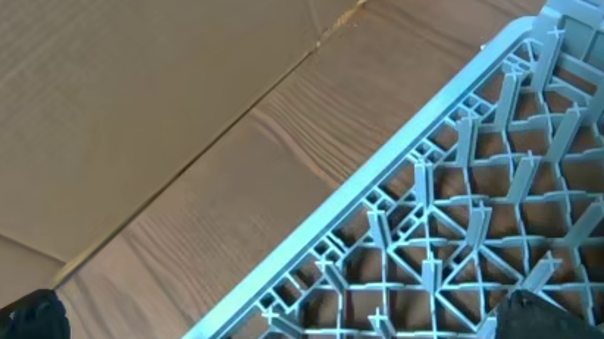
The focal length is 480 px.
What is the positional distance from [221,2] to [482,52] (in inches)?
10.29

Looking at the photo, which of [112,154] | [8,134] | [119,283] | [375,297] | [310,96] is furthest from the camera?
[310,96]

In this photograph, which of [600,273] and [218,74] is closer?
[600,273]

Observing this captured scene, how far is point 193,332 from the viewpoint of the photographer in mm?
410

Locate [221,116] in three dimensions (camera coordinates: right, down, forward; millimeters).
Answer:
(-90, -59, 523)

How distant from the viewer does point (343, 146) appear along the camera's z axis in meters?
0.498

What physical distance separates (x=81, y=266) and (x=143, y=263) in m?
0.075

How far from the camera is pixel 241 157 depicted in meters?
0.519

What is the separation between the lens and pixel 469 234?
40.8cm

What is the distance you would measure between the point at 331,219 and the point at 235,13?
0.700 ft

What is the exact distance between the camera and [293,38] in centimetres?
52.8

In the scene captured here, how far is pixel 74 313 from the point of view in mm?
480

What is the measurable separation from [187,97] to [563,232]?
0.359m

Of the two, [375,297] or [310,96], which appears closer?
[375,297]

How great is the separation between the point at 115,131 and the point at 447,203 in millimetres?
310

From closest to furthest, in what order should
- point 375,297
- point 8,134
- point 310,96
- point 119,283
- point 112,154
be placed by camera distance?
point 8,134 → point 375,297 → point 112,154 → point 119,283 → point 310,96

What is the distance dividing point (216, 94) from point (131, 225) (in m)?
0.171

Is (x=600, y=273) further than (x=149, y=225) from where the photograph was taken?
No

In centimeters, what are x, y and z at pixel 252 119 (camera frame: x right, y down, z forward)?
(-5.8, -5.7, 54.0)

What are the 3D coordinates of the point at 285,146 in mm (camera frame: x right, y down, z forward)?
(-18, -26, 513)

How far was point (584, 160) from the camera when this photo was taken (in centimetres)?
42.4

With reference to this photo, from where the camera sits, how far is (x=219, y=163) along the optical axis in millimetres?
523

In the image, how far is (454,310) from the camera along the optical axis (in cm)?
39.5
